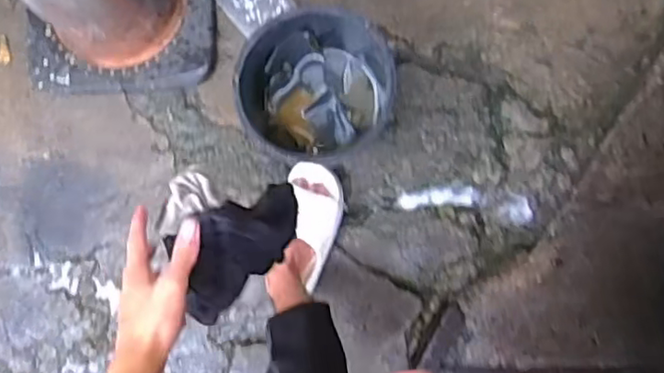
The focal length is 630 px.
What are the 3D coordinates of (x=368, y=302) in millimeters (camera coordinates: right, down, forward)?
(73, 234, 1268)

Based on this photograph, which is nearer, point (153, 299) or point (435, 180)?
point (153, 299)

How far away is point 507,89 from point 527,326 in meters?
0.49

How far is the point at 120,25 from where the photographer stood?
1.18 meters

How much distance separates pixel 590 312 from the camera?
49.60 inches

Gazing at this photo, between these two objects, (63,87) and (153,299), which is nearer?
(153,299)

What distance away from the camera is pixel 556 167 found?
1.29 metres

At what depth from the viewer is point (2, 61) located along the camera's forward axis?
137.2 cm

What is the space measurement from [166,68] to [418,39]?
53.5cm

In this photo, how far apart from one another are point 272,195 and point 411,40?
2.489ft

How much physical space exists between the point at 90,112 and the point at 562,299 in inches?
41.53

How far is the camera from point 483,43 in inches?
52.35

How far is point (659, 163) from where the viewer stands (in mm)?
1278

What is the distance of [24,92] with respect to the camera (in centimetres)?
135.9

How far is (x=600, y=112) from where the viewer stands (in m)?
1.30

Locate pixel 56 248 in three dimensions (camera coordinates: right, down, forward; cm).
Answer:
(-59.7, 13.4, 136.5)

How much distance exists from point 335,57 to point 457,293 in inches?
20.86

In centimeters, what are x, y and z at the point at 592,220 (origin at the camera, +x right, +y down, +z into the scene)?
(52.6, 6.8, 127.2)

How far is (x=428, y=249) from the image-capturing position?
50.16 inches

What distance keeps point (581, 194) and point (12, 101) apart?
121.6 centimetres
